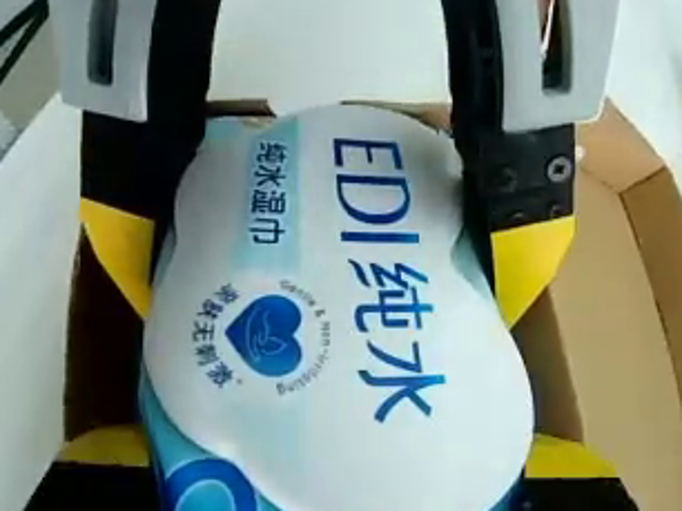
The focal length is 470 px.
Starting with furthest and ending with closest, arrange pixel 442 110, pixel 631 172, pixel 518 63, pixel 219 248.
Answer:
pixel 631 172 → pixel 442 110 → pixel 219 248 → pixel 518 63

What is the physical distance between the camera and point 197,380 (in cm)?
7.9

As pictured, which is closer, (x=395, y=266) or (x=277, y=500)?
(x=277, y=500)

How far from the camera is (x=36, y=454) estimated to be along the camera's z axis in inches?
6.84

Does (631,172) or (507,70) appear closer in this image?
(507,70)

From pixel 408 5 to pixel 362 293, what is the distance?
348 millimetres

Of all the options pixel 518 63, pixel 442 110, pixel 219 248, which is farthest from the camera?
pixel 442 110

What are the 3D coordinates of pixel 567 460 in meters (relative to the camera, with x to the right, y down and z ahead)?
(0.049, 0.045, 0.087)

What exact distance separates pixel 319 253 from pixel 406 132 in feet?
0.146

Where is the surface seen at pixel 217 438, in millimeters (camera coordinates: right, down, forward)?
(-21, 32, 75)

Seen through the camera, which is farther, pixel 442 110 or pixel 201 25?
pixel 442 110

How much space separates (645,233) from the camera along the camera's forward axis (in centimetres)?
24.5

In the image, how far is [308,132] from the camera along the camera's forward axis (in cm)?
11.3

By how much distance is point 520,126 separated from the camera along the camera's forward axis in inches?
3.09

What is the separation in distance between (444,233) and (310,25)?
282 mm

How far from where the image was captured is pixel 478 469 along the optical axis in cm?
7.4

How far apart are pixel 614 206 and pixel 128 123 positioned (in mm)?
254

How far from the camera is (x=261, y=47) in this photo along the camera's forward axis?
305 millimetres

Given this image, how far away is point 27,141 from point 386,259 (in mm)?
264

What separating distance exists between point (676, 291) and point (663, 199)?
5.6 centimetres

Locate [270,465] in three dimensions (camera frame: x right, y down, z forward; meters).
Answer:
(-0.011, 0.035, 0.073)

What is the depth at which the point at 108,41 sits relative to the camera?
76mm

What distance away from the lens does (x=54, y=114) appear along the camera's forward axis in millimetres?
254
